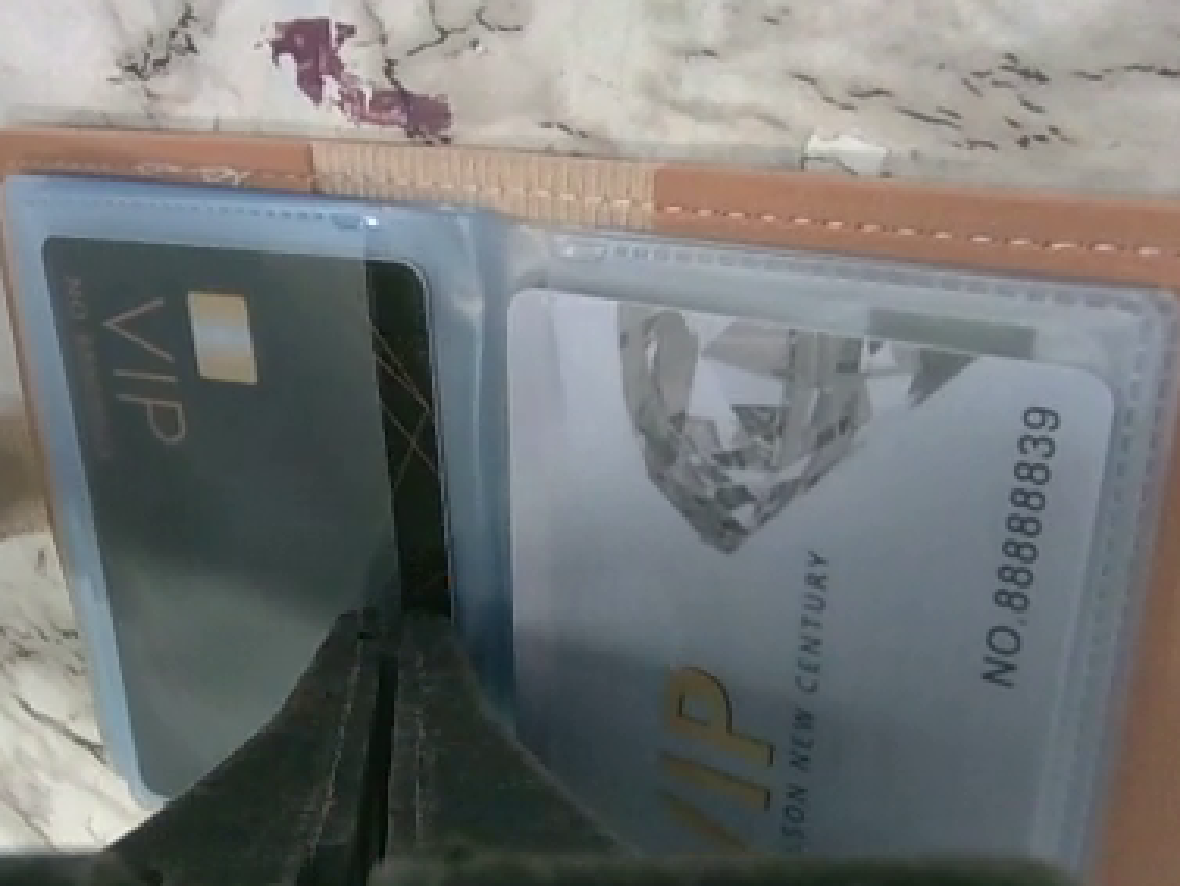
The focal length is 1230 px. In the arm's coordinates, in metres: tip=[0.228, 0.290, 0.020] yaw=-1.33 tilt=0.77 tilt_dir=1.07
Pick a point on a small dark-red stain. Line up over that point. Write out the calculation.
Small dark-red stain: at (308, 39)
Going straight down, the gripper lands at: (448, 617)
Offset right in the image ≈ -0.016 m
Offset up in the image ≈ 0.070 m
Image right, in the arm's axes = (cos(yaw), sin(yaw)) = (cos(-1.33), sin(-1.33)) = (0.238, -0.971)
Image up, in the arm's axes = (-sin(yaw), cos(yaw)) = (0.971, 0.238)
Move = offset right × image right + offset up × image up = -0.016 × (0.238, -0.971) + 0.070 × (0.971, 0.238) = (0.064, 0.032) m
Goal = tip + move = (0.228, 0.290) + (0.064, 0.032) = (0.292, 0.322) m
Distance to move = √(0.064² + 0.032²) = 0.072 m
Lined up to begin with (within 0.02 m)? 0.072 ≥ 0.02, so no
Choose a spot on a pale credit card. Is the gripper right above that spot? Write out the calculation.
Pale credit card: at (802, 546)
Going straight down, the gripper lands at: (448, 617)
Offset right in the image ≈ 0.048 m
Offset up in the image ≈ 0.026 m
Image right, in the arm's axes = (cos(yaw), sin(yaw)) = (cos(-1.33), sin(-1.33)) = (0.238, -0.971)
Image up, in the arm's axes = (-sin(yaw), cos(yaw)) = (0.971, 0.238)
Move = offset right × image right + offset up × image up = 0.048 × (0.238, -0.971) + 0.026 × (0.971, 0.238) = (0.037, -0.040) m
Goal = tip + move = (0.228, 0.290) + (0.037, -0.040) = (0.265, 0.250) m
Distance to move = √(0.037² + (-0.040)²) = 0.054 m
Lined up (within 0.02 m)? 0.054 ≥ 0.02, so no
